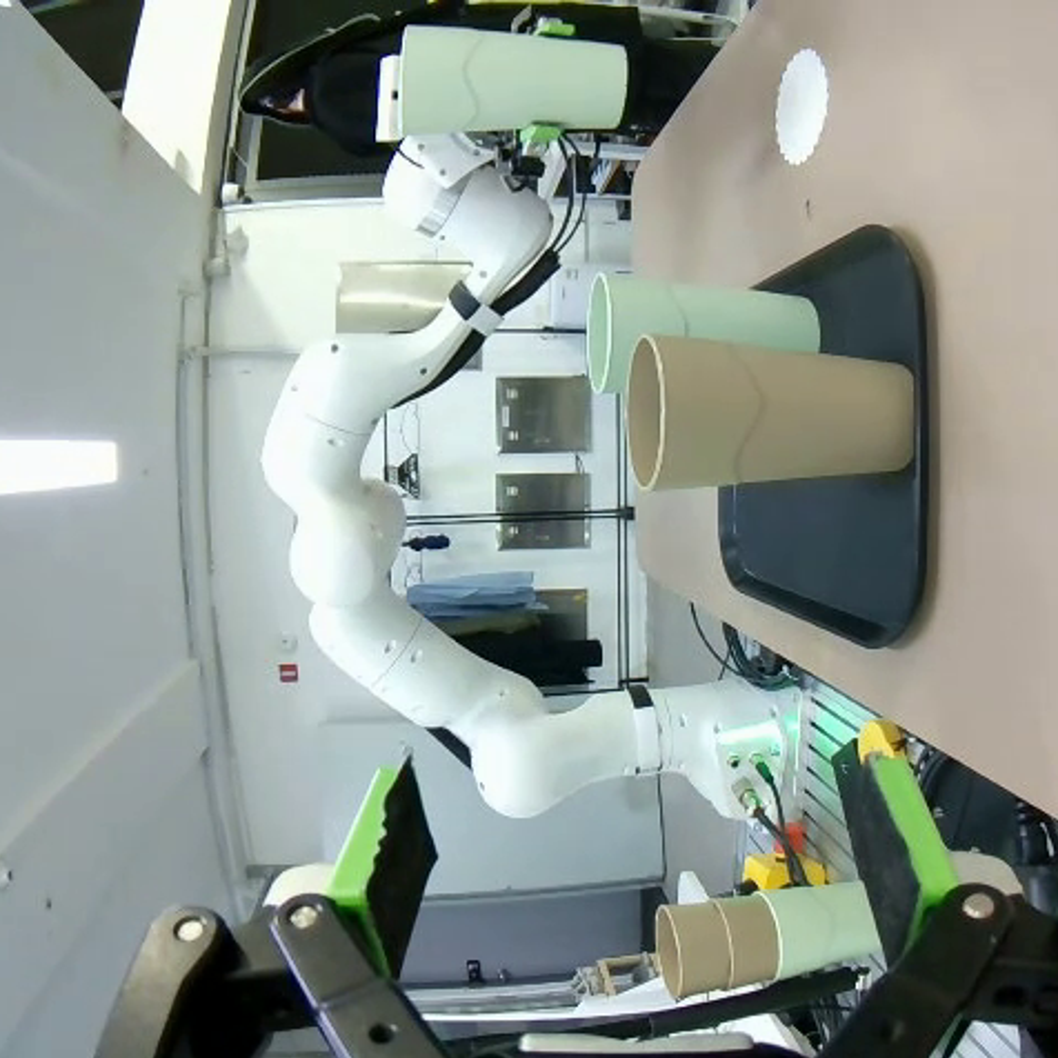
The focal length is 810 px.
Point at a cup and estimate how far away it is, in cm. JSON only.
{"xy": [632, 305], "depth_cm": 51.6}
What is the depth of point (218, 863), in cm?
396.9
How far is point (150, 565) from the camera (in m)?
3.36
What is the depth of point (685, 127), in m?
0.84
